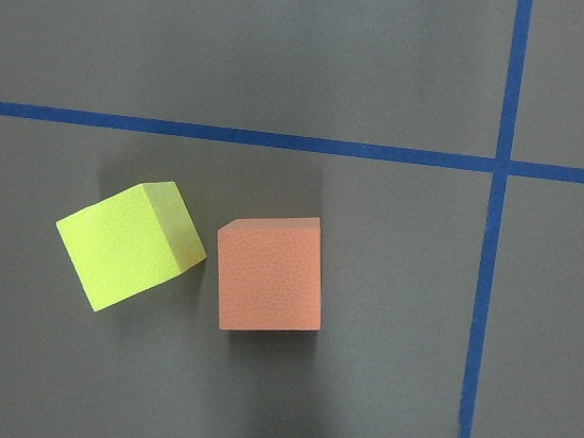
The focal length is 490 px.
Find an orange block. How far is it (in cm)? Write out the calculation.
Location: (270, 256)
Edge pixels: (219, 274), (320, 274)
Size in the image = 320 - 219 = 101 px
True size ≈ 6.0 cm
Depth = focal length × true size / size in the image = 490 × 6.0 / 101 = 29.1 cm
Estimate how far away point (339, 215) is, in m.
0.348
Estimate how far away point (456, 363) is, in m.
0.346
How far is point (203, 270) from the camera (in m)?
0.357
